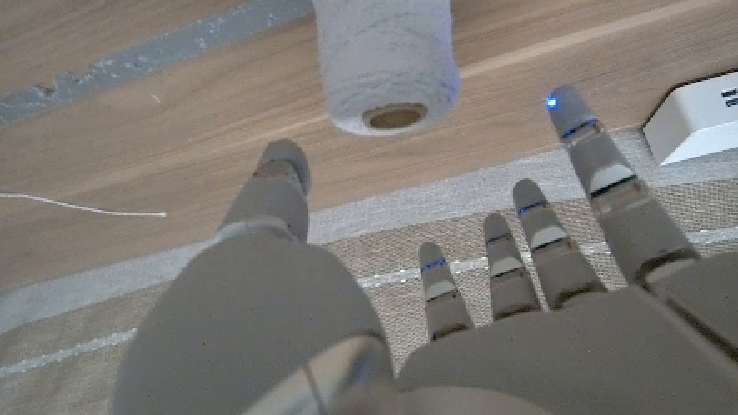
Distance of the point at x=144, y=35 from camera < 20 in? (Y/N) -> Y
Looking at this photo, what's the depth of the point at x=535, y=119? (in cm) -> 33.5 cm
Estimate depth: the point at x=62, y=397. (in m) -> 0.493 m
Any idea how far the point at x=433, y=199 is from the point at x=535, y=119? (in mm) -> 133 mm
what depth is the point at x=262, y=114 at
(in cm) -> 29.2 cm
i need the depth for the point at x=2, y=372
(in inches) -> 21.3 in
